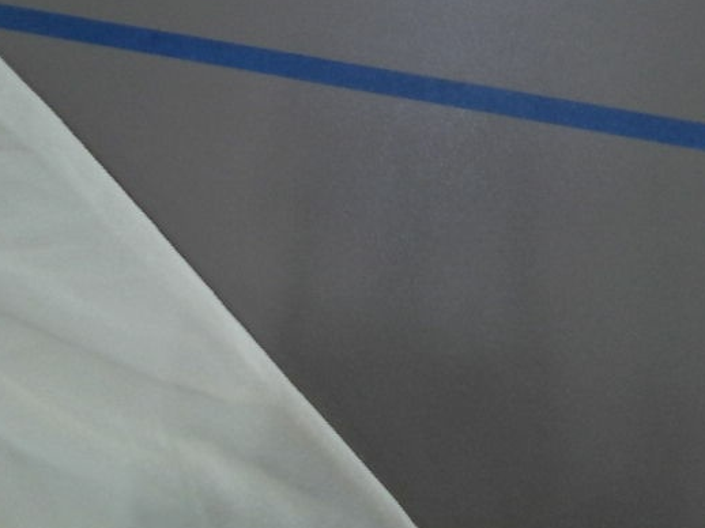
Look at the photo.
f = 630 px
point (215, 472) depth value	6.8 inches
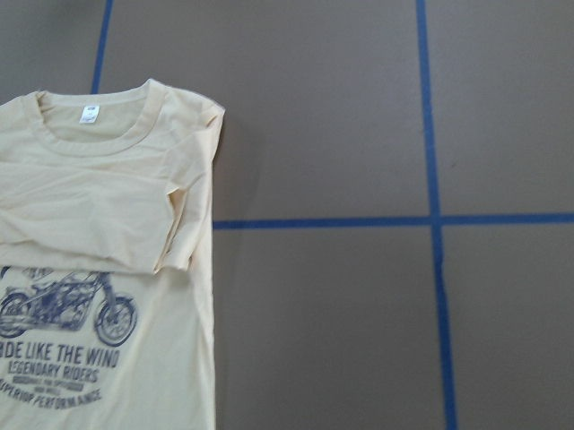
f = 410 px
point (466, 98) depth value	16.9 inches
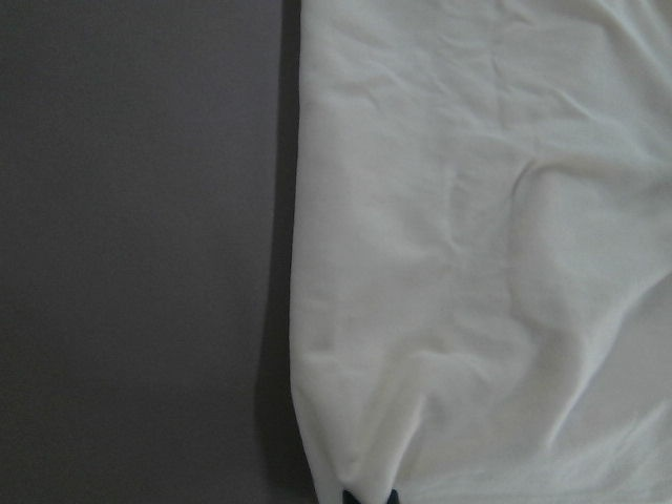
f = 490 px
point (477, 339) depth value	6.9 inches
